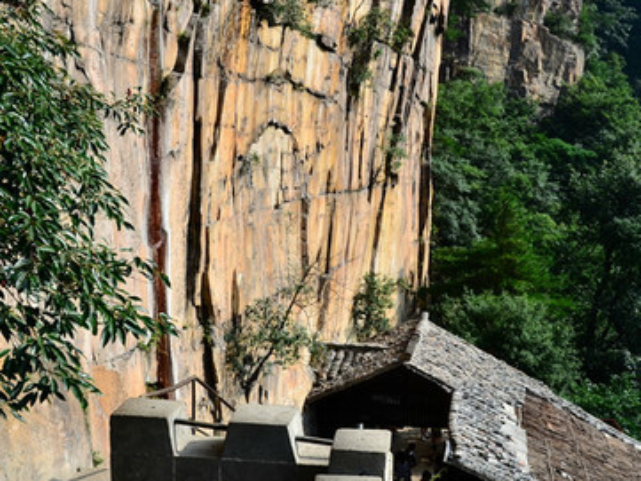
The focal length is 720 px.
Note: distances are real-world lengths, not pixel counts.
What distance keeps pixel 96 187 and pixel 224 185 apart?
23.0ft

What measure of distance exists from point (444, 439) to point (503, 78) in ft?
92.0

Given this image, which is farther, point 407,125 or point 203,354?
point 407,125

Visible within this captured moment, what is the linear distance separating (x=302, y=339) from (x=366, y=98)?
707 cm

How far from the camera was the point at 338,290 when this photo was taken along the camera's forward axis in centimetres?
1767

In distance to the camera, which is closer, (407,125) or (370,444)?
(370,444)

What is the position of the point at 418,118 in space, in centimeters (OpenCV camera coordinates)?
(317, -395, 2307)

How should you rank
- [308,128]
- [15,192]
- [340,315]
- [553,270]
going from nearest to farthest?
[15,192], [308,128], [340,315], [553,270]

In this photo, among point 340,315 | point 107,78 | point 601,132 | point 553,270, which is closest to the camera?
point 107,78

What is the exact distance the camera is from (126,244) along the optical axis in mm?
9199

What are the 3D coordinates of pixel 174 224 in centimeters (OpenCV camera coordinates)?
(-200, -22, 1039)

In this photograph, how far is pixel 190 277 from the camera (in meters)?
11.0

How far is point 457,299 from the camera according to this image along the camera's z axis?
23163mm

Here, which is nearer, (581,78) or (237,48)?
(237,48)

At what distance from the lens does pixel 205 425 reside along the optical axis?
242 inches

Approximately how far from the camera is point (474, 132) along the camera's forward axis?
3183 cm

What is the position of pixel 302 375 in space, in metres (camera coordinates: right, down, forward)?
(-0.35, 2.84, 15.35)

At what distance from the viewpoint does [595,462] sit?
44.4ft

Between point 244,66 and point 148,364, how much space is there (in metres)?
5.25

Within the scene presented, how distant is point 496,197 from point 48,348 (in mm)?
26474

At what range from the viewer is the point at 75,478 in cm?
771

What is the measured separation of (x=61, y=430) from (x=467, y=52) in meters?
32.1

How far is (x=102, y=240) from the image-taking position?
815cm
